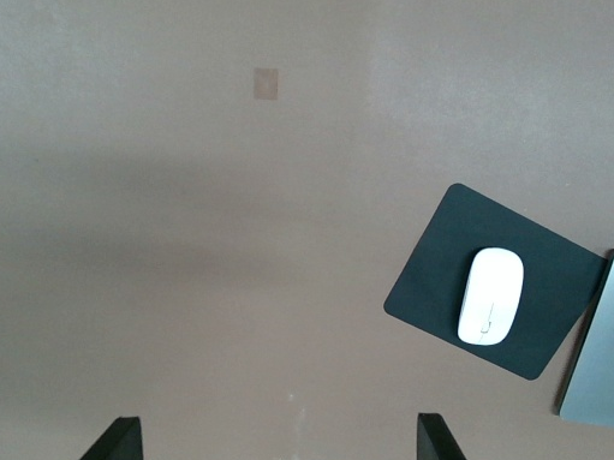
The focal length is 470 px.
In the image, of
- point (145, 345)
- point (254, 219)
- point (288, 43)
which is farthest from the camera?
point (145, 345)

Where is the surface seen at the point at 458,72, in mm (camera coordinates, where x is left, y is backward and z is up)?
(-151, -467, 156)

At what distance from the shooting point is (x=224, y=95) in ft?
1.559

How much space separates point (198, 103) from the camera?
18.79 inches

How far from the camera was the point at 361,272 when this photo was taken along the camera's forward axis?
51.2 cm

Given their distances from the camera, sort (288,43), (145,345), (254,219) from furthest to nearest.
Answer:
(145,345) > (254,219) > (288,43)

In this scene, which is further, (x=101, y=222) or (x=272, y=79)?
(x=101, y=222)

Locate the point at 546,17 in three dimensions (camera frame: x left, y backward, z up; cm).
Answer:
(-23.2, -45.5, 20.6)

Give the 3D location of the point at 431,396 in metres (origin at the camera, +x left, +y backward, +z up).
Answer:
(-0.148, -0.543, -0.199)

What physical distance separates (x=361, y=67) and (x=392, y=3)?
66mm

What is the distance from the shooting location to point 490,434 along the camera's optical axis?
1.810ft

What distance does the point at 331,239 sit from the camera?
50.5cm

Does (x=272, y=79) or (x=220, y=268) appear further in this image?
(x=220, y=268)

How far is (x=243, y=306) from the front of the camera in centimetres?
52.3

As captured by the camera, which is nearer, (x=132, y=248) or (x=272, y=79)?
(x=272, y=79)

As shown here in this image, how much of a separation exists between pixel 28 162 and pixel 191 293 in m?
0.219

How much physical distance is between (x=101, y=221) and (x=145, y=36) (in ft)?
0.645

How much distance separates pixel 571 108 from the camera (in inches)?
18.59

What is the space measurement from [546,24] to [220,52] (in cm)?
32.0

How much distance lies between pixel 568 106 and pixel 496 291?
20.2 cm

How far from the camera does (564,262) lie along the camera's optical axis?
0.505 m

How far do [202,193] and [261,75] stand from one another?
0.136m

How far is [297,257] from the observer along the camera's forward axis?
0.509 meters
